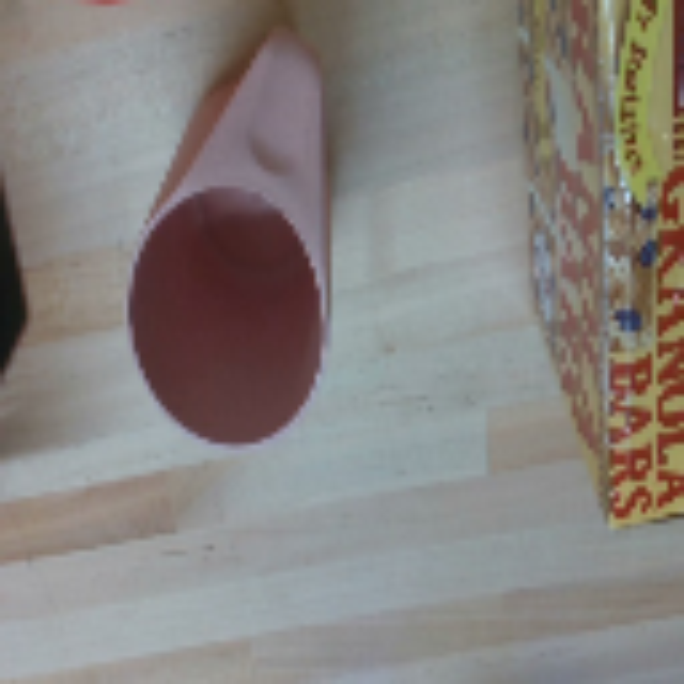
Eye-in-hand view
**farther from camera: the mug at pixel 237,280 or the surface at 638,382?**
That would be the mug at pixel 237,280.

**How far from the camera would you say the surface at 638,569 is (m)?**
I'd estimate 0.426 m.

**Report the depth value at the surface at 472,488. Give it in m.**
Estimated at 0.405 m.

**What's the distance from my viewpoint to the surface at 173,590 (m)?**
Roughly 0.431 m.

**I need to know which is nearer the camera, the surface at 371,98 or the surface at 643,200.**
The surface at 643,200 is nearer.

